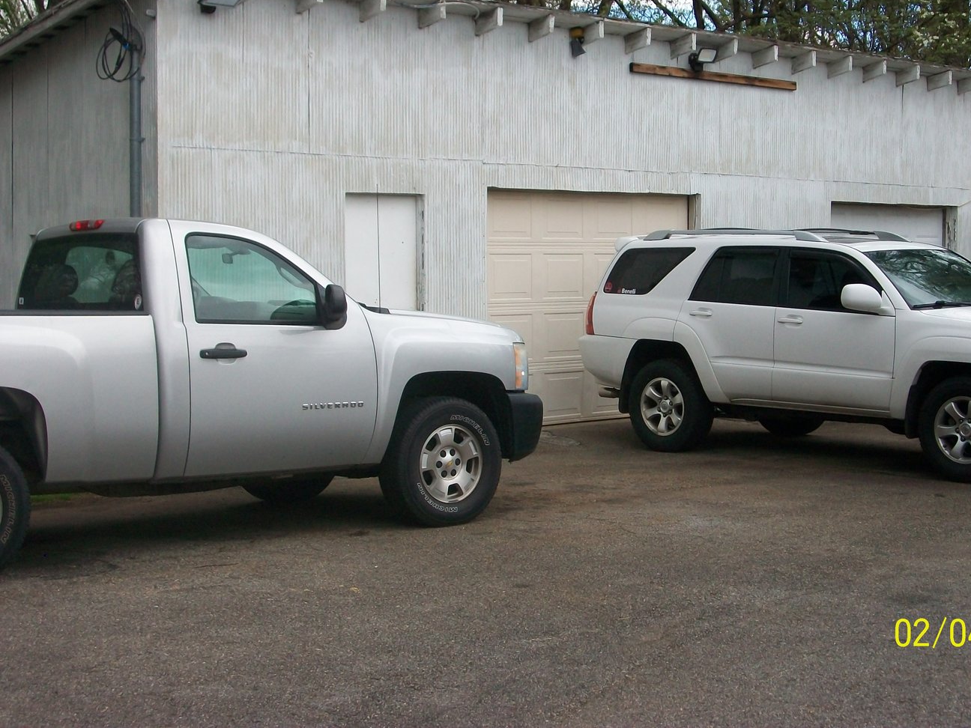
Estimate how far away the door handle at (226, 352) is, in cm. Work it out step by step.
Edges: (199, 351), (247, 351)
Actual span ≈ 25.2 cm
Apparent span = 247 - 199 = 48 px
Focal length ≈ 1730 px
Distance from the camera = focal length × actual span / apparent span = 1730 × 25.2 / 48 = 908.2 cm
